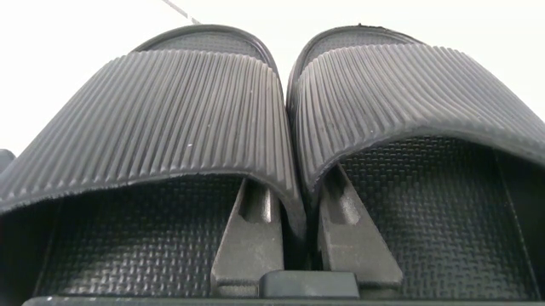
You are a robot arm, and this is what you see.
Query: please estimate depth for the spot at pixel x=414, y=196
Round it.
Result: Its depth is about 0.11 metres.
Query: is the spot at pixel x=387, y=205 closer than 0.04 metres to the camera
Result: No.
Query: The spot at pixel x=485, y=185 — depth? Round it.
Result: Estimated at 0.11 metres.
